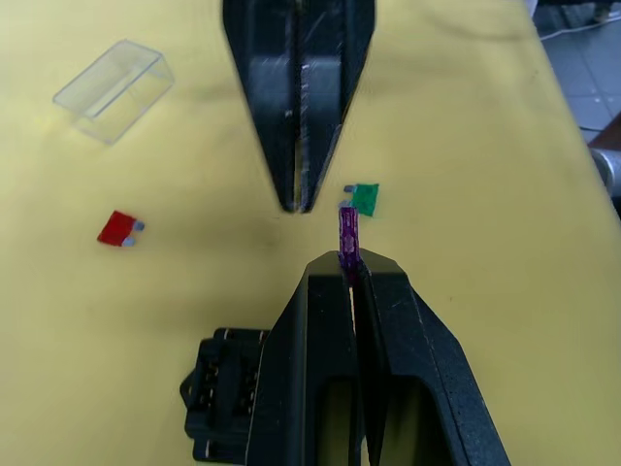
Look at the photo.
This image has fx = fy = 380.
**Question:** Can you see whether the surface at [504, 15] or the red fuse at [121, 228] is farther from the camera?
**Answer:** The surface at [504, 15].

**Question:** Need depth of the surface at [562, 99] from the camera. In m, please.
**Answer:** 0.225 meters.

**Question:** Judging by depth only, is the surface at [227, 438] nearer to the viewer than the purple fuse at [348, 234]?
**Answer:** No.

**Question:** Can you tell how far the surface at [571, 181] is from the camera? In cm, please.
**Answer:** 19.5 centimeters.

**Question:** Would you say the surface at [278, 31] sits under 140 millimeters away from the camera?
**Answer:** Yes.

